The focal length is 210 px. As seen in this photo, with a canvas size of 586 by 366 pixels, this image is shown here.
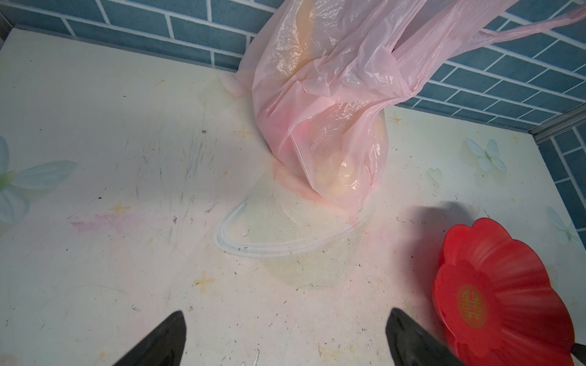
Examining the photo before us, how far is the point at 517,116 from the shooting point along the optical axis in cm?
55.1

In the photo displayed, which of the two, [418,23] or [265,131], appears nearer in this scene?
[418,23]

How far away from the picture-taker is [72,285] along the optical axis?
0.23 metres

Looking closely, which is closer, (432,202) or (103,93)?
(103,93)

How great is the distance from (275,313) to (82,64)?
44.3cm

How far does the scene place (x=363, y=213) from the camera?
1.153ft

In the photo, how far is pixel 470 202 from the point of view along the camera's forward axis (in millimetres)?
429

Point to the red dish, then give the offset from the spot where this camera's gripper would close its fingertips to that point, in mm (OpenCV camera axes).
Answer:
[507, 263], offset (378, 48, 252)

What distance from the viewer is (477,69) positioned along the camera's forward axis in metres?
0.42

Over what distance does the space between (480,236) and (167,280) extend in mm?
483

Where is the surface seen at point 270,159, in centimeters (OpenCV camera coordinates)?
(-2.5, -6.2, 34.1)

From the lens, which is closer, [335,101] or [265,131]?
[335,101]

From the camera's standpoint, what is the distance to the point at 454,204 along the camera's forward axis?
41.5 centimetres

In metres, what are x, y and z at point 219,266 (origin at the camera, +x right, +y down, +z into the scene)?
(-0.086, 0.081, 0.271)

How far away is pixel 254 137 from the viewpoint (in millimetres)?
345

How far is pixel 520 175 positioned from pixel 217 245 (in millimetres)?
714

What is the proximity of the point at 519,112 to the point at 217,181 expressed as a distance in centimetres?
77.4

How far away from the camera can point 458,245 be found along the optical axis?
34.2cm
